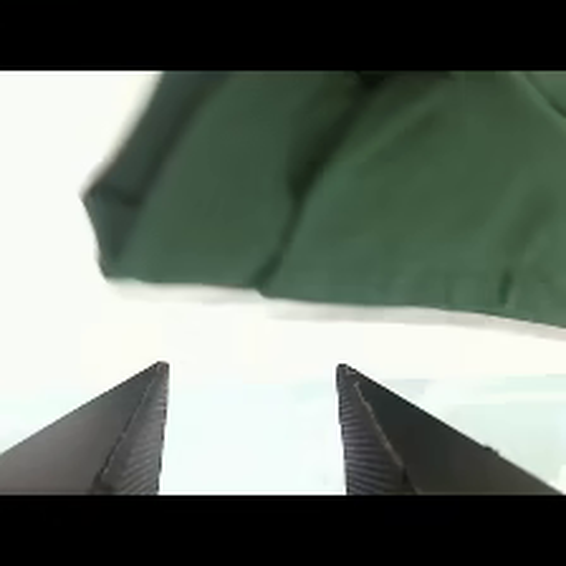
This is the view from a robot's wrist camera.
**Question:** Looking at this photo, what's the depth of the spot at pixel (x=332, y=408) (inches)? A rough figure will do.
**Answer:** 15 inches

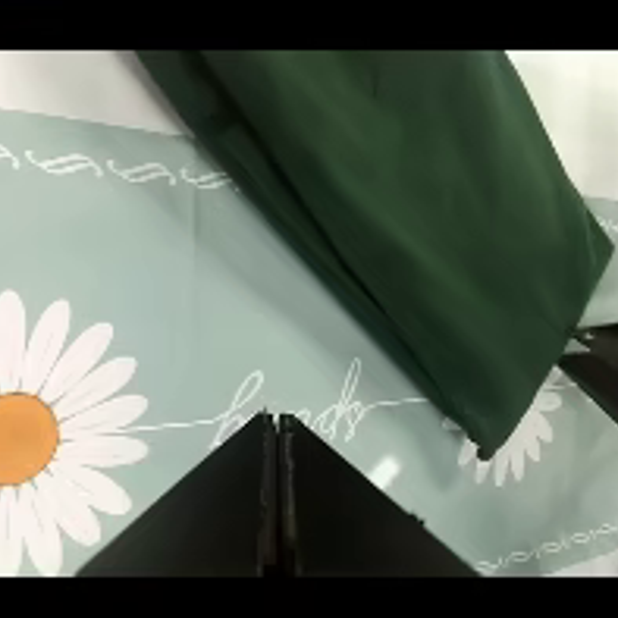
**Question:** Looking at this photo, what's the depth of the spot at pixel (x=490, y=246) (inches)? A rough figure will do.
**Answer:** 17 inches

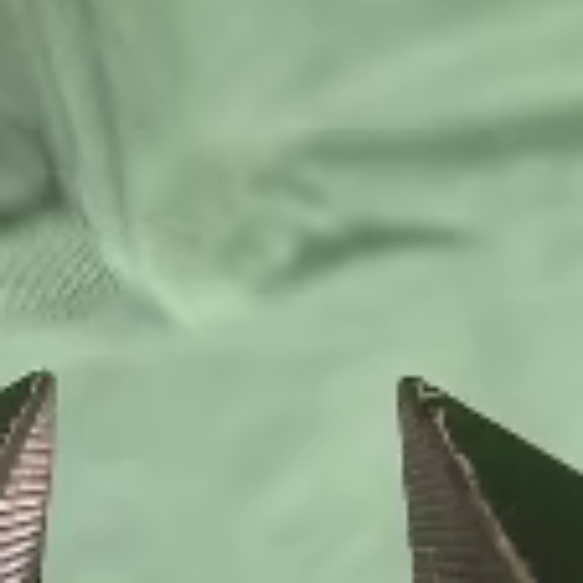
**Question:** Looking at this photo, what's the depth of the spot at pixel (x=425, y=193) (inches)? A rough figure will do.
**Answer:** 10 inches

